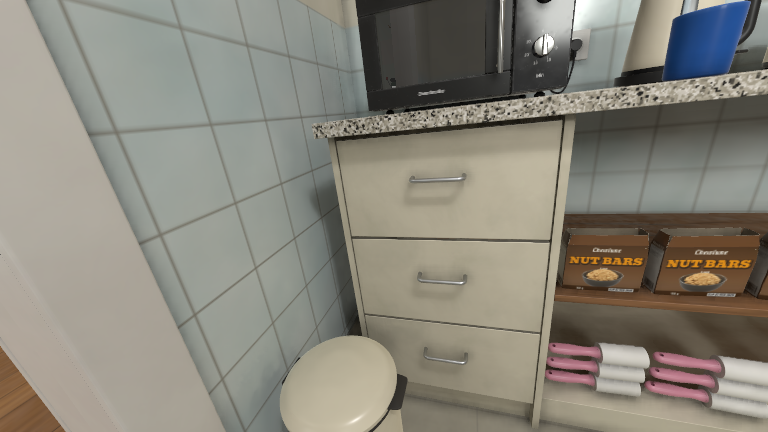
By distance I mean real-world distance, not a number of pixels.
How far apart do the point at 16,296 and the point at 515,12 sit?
0.89 metres

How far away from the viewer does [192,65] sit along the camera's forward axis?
18.35 inches

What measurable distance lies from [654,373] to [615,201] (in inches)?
21.87

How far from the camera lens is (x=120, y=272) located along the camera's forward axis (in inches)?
13.88

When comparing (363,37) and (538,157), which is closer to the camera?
(538,157)

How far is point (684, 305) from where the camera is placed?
0.56 meters

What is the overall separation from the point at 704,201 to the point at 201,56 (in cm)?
148.0

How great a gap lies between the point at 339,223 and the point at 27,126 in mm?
746

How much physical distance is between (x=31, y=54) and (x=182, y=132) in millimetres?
173

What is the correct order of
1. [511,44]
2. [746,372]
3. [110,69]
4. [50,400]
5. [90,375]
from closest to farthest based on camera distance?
[90,375]
[110,69]
[50,400]
[511,44]
[746,372]

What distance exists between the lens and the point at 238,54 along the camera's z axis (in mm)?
559

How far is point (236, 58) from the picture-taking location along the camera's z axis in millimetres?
554

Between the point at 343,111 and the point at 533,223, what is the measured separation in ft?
2.49

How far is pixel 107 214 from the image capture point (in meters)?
0.34

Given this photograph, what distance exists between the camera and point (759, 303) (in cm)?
53.6

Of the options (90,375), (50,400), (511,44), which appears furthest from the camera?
(511,44)

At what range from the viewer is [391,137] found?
0.60 metres

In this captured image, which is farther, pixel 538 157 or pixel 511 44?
pixel 511 44

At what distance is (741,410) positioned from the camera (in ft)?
2.19

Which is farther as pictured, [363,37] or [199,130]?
[363,37]

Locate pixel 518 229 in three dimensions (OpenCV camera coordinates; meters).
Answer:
(0.289, 0.029, 0.594)

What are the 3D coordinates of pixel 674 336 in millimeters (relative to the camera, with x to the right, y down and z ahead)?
(961, 398, 912)

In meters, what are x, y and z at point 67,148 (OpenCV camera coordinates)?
(-0.352, -0.075, 0.307)
